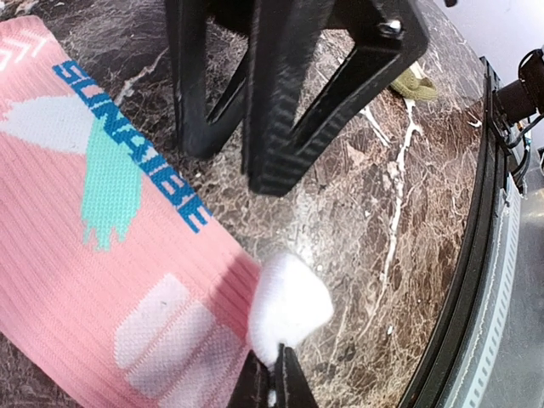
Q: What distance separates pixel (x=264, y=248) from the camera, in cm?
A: Seen from the camera, pixel (x=264, y=248) lies at a depth of 13.1 cm.
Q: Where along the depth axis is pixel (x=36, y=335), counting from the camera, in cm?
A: The camera is separated from pixel (x=36, y=335) by 6.6 cm.
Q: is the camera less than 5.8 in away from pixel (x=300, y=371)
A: Yes.
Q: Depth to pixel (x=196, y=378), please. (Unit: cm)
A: Seen from the camera, pixel (x=196, y=378) lies at a depth of 9.1 cm.
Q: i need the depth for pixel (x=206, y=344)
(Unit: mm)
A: In this image, the depth of pixel (x=206, y=344) is roughly 96 mm.
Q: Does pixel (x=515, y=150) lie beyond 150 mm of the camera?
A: Yes.
